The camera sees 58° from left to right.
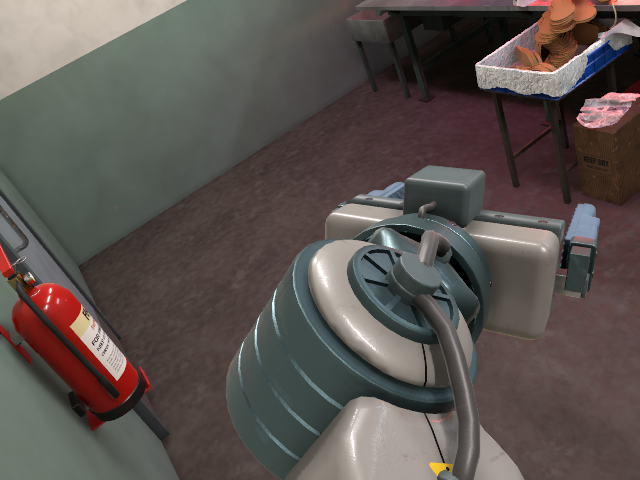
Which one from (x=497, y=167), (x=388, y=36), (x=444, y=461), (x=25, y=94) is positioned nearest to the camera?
(x=444, y=461)

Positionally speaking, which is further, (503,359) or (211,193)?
(211,193)

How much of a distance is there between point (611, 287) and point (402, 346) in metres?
2.226

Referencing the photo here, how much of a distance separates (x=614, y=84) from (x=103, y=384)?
7.575ft

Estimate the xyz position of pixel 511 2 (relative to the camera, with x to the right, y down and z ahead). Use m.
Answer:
(0.871, -1.080, 2.631)

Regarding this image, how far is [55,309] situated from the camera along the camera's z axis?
4.346 ft

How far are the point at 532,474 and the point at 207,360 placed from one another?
4.934 feet

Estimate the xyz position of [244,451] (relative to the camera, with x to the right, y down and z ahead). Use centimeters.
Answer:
(-28.3, 79.3, 216.9)

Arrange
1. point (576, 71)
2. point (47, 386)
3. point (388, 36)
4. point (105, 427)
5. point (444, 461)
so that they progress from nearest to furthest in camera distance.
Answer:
point (444, 461) < point (47, 386) < point (105, 427) < point (576, 71) < point (388, 36)

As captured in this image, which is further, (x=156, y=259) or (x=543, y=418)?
(x=156, y=259)

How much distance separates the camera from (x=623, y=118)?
2299 millimetres

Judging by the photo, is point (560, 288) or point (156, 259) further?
point (156, 259)

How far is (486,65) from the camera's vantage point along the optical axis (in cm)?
249.8

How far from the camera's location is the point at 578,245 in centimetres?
28.7

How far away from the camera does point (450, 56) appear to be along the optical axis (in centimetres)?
442.7

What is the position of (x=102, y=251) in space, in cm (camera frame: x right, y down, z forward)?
(-151.2, 8.0, 402.4)

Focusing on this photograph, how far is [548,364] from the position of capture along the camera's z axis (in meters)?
1.971

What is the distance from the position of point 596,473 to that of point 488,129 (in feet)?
7.101

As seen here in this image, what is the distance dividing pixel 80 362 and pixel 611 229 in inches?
80.29

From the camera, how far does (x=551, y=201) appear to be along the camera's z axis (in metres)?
2.637

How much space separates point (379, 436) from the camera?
149 millimetres

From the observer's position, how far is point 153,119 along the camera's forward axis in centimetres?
392.4

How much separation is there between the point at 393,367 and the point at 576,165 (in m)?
2.624
